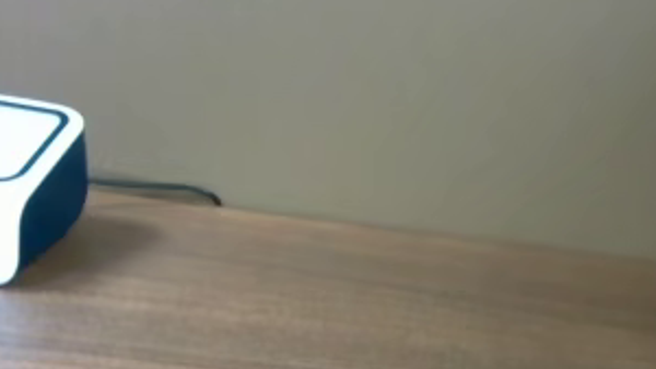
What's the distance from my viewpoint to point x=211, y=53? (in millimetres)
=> 601 mm.
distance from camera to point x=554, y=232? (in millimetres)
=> 622 mm.
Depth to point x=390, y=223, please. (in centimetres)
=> 64 cm.
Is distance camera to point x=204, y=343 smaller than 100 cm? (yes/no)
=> Yes.
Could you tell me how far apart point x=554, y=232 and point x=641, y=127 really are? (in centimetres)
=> 12 cm.
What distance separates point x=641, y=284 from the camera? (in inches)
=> 23 in.
